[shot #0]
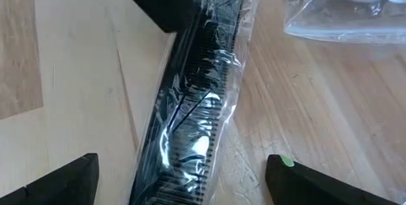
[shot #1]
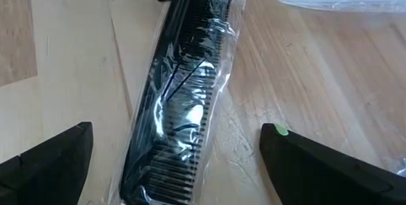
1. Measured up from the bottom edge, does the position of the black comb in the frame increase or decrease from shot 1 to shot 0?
decrease
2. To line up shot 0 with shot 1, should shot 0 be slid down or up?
up
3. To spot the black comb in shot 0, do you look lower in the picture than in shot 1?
yes
